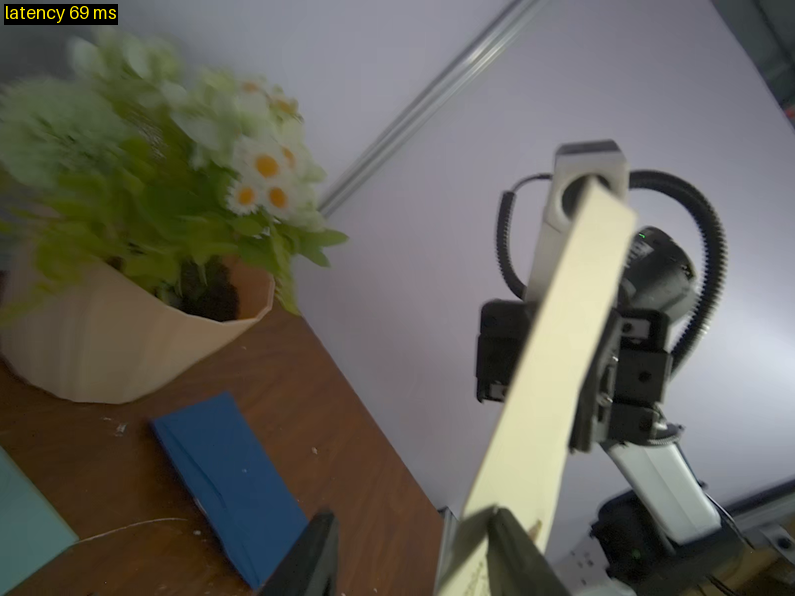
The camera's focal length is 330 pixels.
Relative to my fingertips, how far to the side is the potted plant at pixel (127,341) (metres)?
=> 0.238 m left
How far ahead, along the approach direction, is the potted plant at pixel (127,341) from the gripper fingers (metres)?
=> about 0.183 m
